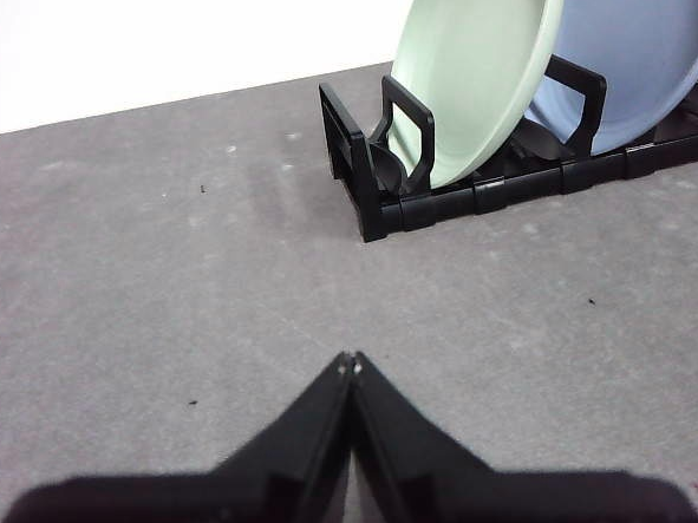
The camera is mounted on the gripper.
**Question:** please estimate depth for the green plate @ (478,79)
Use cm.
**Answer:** The green plate @ (478,79) lies at roughly 37.3 centimetres from the camera.

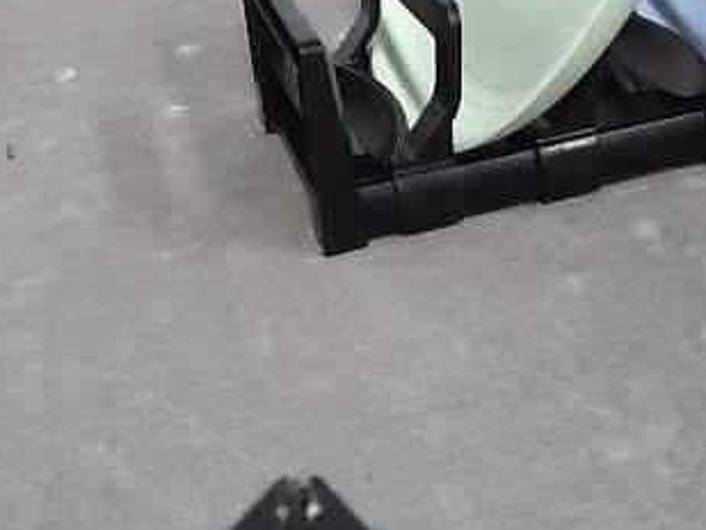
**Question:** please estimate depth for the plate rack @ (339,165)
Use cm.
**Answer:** The plate rack @ (339,165) lies at roughly 35.9 centimetres from the camera.

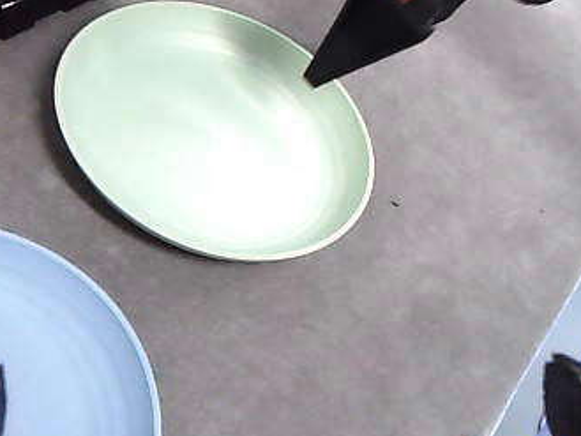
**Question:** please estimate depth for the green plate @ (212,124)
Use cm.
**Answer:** The green plate @ (212,124) lies at roughly 50.4 centimetres from the camera.

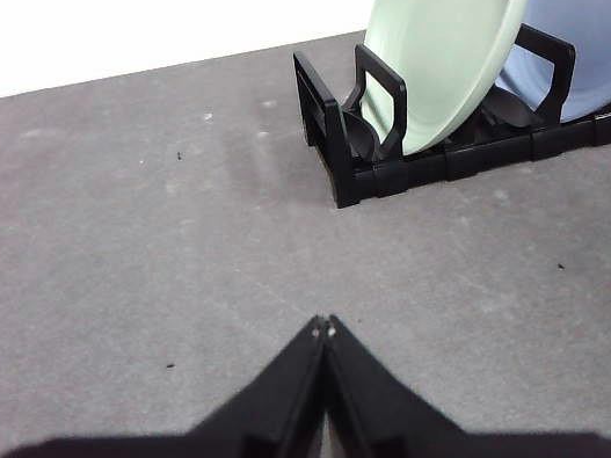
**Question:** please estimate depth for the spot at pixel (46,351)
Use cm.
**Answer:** The spot at pixel (46,351) lies at roughly 29.0 centimetres from the camera.

